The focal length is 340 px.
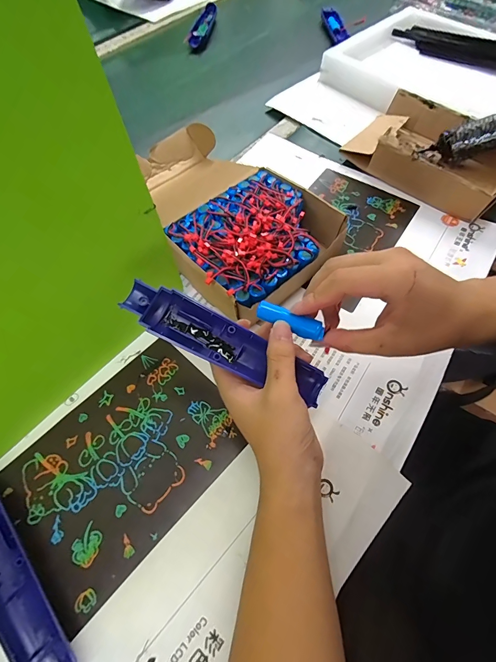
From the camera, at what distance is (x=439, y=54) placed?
2.064 feet

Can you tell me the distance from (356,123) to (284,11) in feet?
1.617

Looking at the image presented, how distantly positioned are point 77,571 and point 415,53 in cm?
91.3

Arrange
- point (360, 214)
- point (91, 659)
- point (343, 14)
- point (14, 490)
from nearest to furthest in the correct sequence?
point (91, 659) → point (14, 490) → point (360, 214) → point (343, 14)

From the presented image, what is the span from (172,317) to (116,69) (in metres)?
0.576

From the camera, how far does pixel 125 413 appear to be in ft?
1.088

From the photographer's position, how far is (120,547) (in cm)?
27.8

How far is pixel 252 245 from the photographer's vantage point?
0.347 metres

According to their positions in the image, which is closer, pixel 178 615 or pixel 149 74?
pixel 178 615

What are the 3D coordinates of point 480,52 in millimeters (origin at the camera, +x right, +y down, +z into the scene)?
(401, -481, 595)

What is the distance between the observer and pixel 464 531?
13.64 inches

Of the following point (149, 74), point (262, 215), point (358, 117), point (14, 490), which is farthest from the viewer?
point (149, 74)

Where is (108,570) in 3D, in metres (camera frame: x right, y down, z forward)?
(-0.110, 0.189, 0.271)

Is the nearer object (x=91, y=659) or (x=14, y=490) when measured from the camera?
(x=91, y=659)

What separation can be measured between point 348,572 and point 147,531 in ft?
0.532

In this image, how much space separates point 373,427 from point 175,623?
0.222m

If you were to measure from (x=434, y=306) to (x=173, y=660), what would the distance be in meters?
0.308

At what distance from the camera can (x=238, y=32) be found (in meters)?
0.743

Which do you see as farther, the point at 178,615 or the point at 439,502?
the point at 439,502

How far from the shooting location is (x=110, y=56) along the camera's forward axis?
627 mm

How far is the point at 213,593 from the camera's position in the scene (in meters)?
0.261

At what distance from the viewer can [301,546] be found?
22.8 cm

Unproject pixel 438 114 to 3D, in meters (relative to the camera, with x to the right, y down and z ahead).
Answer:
(0.281, -0.320, 0.509)
